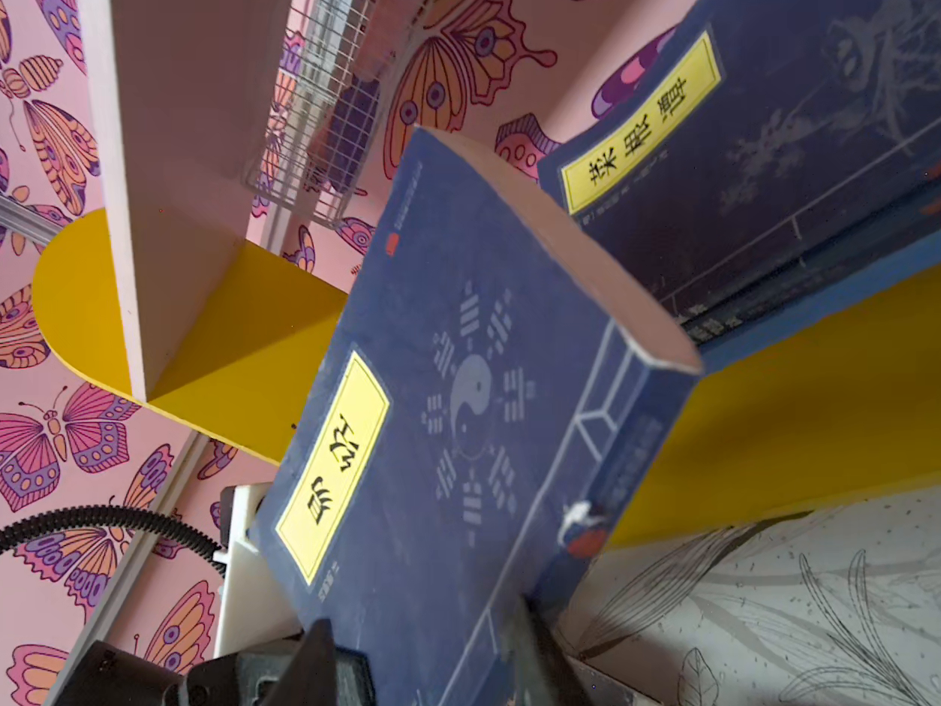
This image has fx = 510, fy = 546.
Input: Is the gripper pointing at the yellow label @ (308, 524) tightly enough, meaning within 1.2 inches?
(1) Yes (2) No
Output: (2)
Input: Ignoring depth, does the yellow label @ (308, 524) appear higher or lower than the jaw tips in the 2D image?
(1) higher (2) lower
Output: (1)
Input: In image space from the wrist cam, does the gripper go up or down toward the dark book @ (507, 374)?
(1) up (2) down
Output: (1)
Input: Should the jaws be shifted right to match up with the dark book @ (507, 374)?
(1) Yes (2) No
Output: (1)
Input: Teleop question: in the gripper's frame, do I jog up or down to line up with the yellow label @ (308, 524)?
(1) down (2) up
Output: (1)
